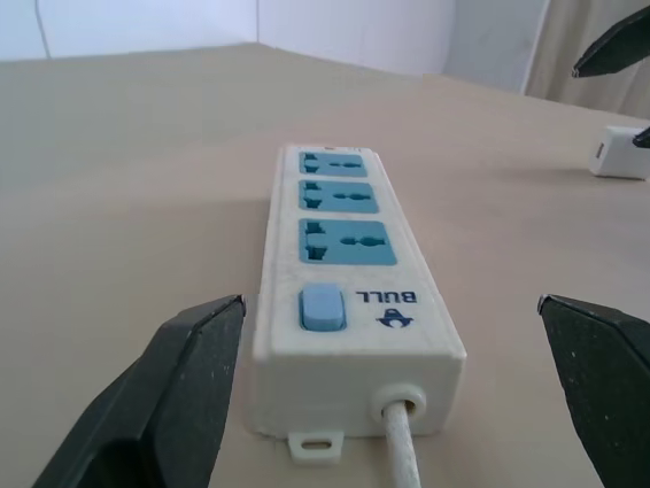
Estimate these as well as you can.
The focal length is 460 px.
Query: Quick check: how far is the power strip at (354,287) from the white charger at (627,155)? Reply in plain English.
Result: distance from the power strip at (354,287) to the white charger at (627,155) is roughly 31.8 cm
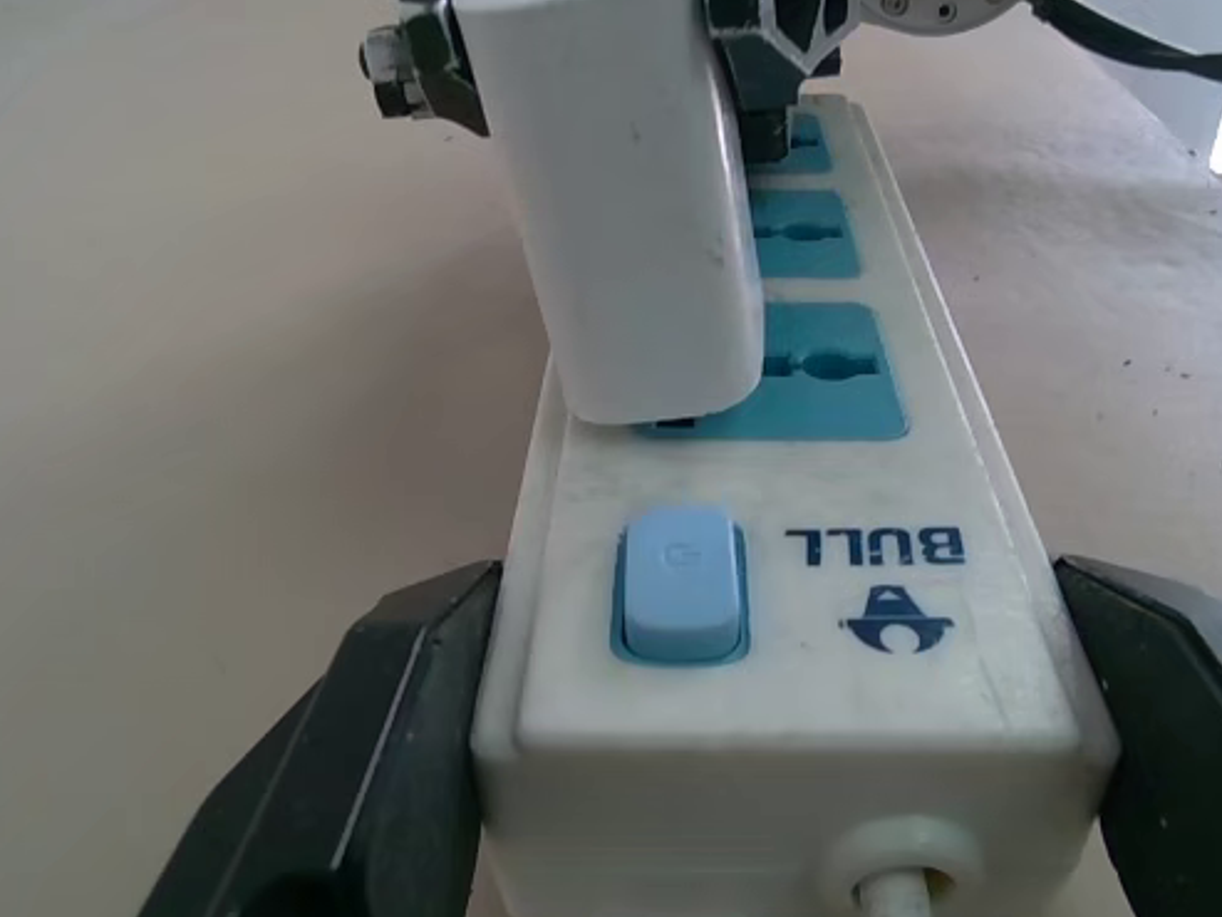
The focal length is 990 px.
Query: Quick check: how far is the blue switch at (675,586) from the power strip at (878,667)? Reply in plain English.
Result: distance from the blue switch at (675,586) to the power strip at (878,667) is roughly 2.0 cm
